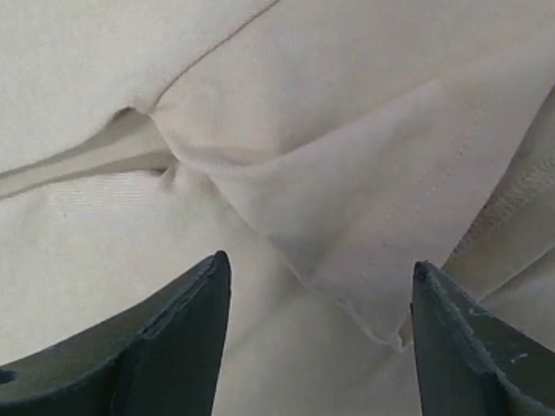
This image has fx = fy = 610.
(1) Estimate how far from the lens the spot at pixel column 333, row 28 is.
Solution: Somewhere near 187 mm.
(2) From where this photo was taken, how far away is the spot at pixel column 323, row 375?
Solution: It's 201 mm away.
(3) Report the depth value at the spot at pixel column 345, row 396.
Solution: The spot at pixel column 345, row 396 sits about 202 mm away.
